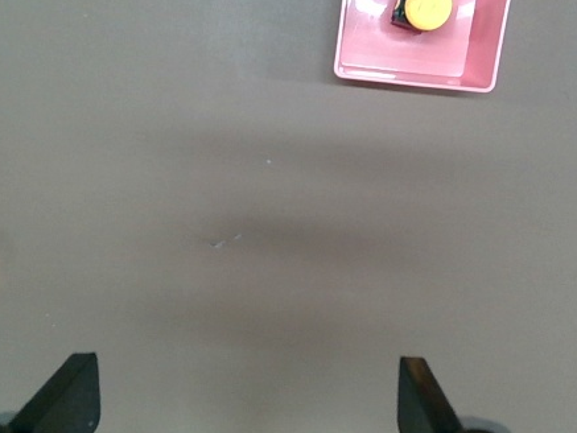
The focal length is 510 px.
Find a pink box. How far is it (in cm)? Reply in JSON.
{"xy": [449, 57], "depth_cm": 51.3}
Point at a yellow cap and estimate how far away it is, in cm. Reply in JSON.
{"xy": [429, 4], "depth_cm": 42.5}
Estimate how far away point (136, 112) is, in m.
0.536
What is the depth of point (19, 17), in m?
0.515
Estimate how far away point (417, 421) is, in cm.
12.6
